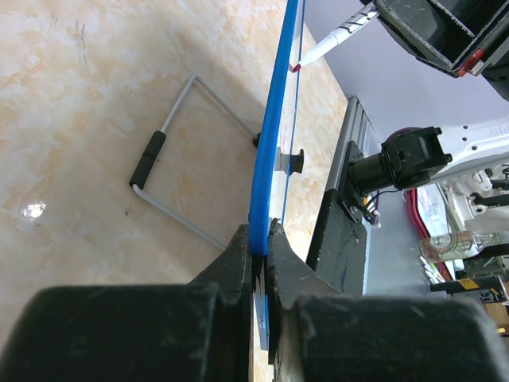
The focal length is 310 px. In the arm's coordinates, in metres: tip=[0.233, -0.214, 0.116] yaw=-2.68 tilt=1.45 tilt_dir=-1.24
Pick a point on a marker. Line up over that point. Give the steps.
Marker: pixel (368, 13)
Going straight down, the gripper lands at: (144, 271)
Gap right in the picture: about 0.033 m
Gap up in the picture: about 0.147 m
Picture right, in the arm's axes = (cos(yaw), sin(yaw)) = (cos(-2.68), sin(-2.68)) = (-0.895, -0.445)
Picture up, in the arm's axes = (-sin(yaw), cos(yaw)) = (0.445, -0.895)
Move = gap right * picture right + gap up * picture up = 0.033 * (-0.895, -0.445) + 0.147 * (0.445, -0.895) = (0.036, -0.146) m
Target = tip + move = (0.233, -0.214) + (0.036, -0.146) = (0.269, -0.360) m
Distance to move = sqrt(0.036^2 + (-0.146)^2) = 0.150 m
Already lined up (within 0.02 m)? 0.150 >= 0.02, so no
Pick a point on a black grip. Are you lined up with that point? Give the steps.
Black grip: pixel (140, 175)
Going straight down, the gripper lands at: (144, 271)
Gap right in the picture: about -0.021 m
Gap up in the picture: about 0.065 m
Picture right, in the arm's axes = (cos(yaw), sin(yaw)) = (cos(-2.68), sin(-2.68)) = (-0.895, -0.445)
Picture up, in the arm's axes = (-sin(yaw), cos(yaw)) = (0.445, -0.895)
Move = gap right * picture right + gap up * picture up = -0.021 * (-0.895, -0.445) + 0.065 * (0.445, -0.895) = (0.048, -0.049) m
Target = tip + move = (0.233, -0.214) + (0.048, -0.049) = (0.281, -0.263) m
Distance to move = sqrt(0.048^2 + (-0.049)^2) = 0.069 m
Lined up (within 0.02 m)? 0.069 >= 0.02, so no
